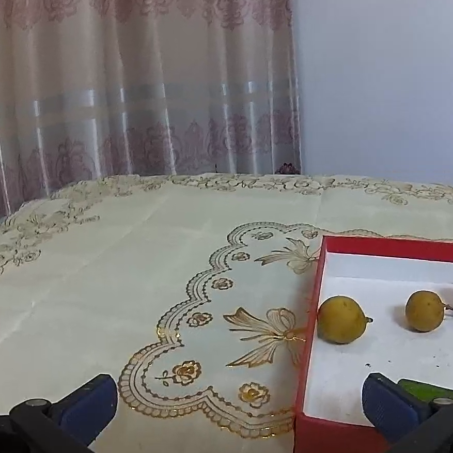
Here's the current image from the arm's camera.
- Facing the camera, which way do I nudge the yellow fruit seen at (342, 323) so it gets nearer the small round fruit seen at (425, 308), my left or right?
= left
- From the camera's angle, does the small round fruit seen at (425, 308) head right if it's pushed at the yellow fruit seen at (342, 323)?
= no
